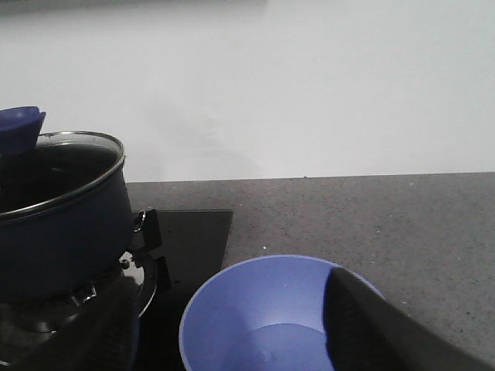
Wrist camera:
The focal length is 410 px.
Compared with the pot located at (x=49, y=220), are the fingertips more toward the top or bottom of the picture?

Bottom.

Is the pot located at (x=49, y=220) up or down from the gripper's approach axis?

Down.

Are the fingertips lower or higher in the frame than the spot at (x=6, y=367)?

Higher.

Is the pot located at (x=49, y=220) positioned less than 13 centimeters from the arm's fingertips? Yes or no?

No.

